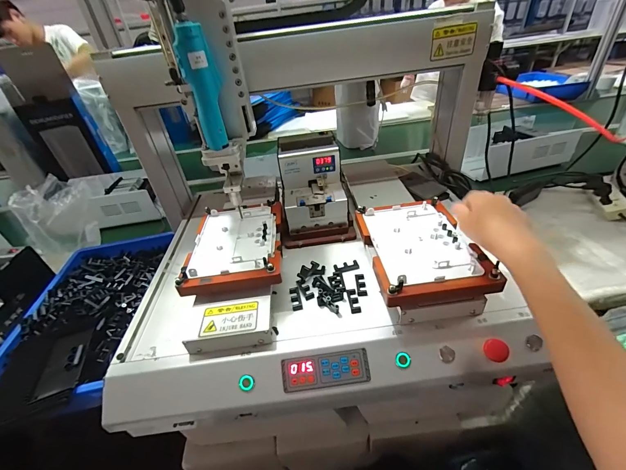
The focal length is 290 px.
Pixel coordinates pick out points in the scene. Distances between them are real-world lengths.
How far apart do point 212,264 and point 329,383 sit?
0.818 ft

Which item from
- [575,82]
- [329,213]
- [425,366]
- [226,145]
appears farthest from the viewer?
[575,82]

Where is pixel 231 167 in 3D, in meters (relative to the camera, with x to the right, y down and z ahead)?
(-0.144, -0.120, 0.517)

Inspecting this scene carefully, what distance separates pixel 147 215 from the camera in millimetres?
1049

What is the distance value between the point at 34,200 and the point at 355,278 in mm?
852

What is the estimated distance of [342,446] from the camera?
61.8cm

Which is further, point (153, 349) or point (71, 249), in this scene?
point (71, 249)

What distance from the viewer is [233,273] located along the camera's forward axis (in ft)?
1.482

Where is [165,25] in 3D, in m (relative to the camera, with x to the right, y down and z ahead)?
(-0.202, -0.286, 0.399)

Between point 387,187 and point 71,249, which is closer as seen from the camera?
point 387,187

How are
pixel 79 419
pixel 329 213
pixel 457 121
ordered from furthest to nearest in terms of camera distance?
pixel 79 419 > pixel 457 121 > pixel 329 213

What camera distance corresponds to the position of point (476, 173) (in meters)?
1.041

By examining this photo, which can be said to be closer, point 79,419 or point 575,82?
point 79,419

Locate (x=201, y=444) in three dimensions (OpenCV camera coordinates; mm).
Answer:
(-235, 441, 618)

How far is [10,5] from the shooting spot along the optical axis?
5.014 ft

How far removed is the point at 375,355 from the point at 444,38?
0.551m

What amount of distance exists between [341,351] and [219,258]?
0.785 feet

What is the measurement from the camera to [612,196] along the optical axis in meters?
0.754

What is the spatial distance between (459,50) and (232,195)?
1.618 feet

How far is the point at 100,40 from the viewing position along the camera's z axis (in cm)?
59.8

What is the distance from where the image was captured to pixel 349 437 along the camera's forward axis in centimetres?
61.4

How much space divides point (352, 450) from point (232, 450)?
259 millimetres

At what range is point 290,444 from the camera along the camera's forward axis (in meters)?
0.621
